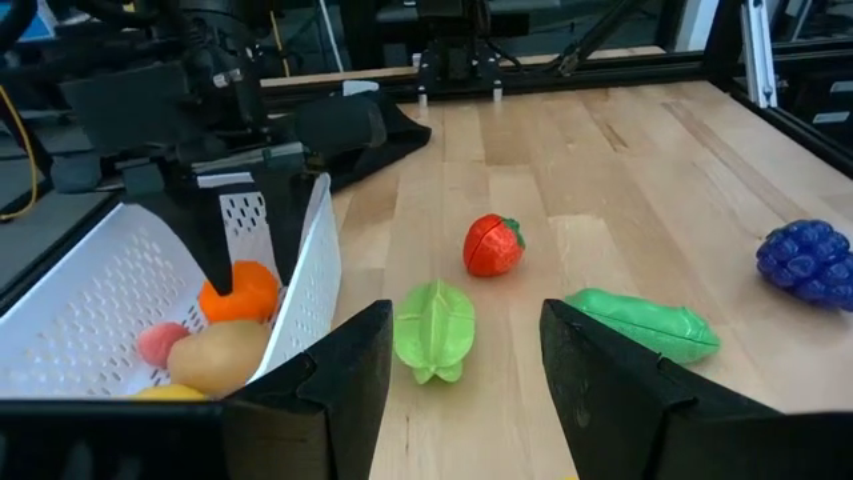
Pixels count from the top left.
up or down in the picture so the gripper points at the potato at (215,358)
down

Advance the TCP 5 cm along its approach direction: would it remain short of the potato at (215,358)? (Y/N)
Y.

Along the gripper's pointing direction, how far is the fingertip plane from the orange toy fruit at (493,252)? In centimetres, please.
19.6

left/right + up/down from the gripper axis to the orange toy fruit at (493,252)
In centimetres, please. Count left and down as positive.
(-3.5, 5.7)

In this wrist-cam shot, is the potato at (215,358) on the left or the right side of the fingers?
left

